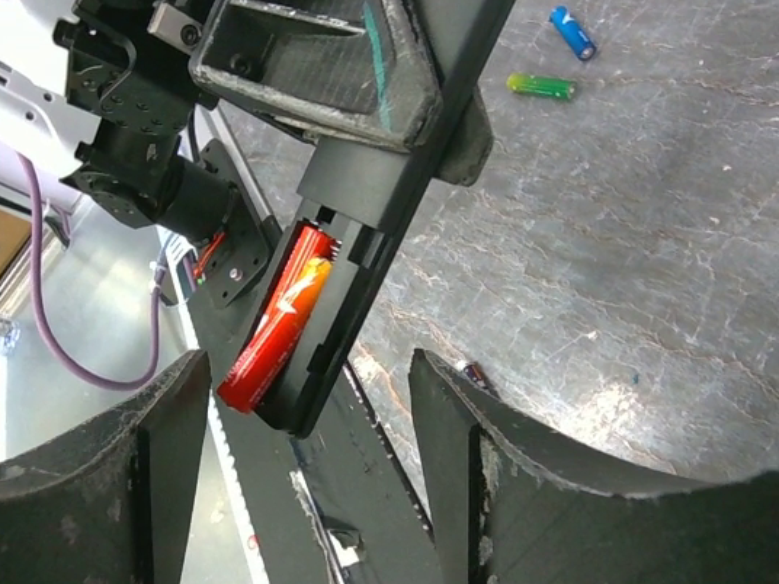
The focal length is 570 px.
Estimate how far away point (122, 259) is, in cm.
64.6
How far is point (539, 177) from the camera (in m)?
0.322
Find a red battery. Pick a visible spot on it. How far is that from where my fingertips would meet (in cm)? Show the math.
Where the fingertips would meet: at (307, 361), depth ≈ 14.9 cm
Red battery: at (282, 323), depth ≈ 13.7 cm
Forward = object depth − fingertip depth = 13.7 − 14.9 = -1.2 cm
Right of the fingertips ≈ -0.6 cm
Down from the fingertips ≈ -1.1 cm
Total distance = √(forward² + right² + down²) = √((-1.2)² + (-0.6)² + (-1.1)²) = 1.7 cm
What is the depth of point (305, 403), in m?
0.136
